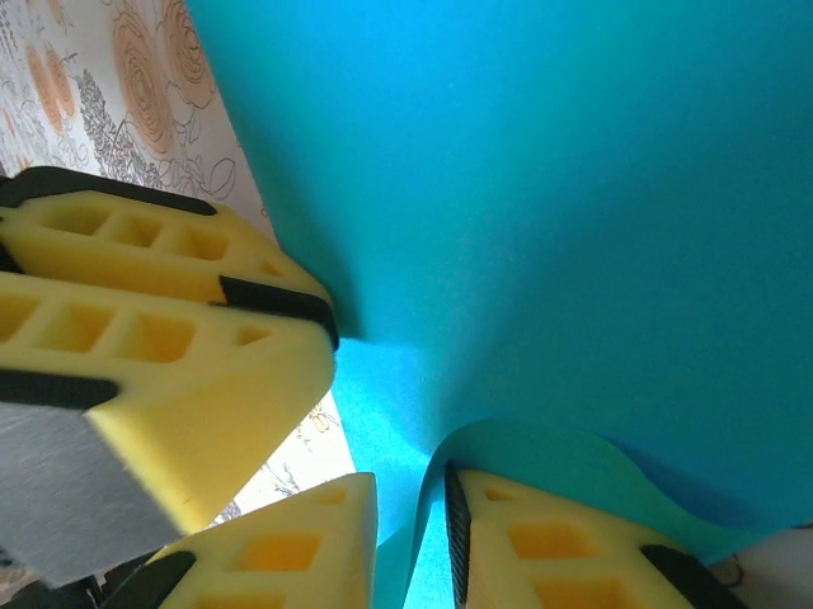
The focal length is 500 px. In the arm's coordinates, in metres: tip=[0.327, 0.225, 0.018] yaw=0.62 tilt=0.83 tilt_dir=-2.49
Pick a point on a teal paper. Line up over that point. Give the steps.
Teal paper: pixel (546, 202)
Spot straight below the gripper: (435, 478)
Error right in the picture ≈ 0.017 m
Error up in the picture ≈ 0.058 m
Picture right, in the arm's axes = (cos(yaw), sin(yaw)) = (cos(0.62), sin(0.62)) = (0.814, 0.581)
Picture up, in the arm's axes = (-sin(yaw), cos(yaw)) = (-0.581, 0.814)
Move = error right * picture right + error up * picture up = 0.017 * (0.814, 0.581) + 0.058 * (-0.581, 0.814) = (-0.020, 0.057) m
Goal = tip + move = (0.327, 0.225) + (-0.020, 0.057) = (0.307, 0.282) m
Length of the move = sqrt((-0.020)^2 + 0.057^2) = 0.060 m
Lined up already (within 0.02 m)? 0.060 >= 0.02, so no
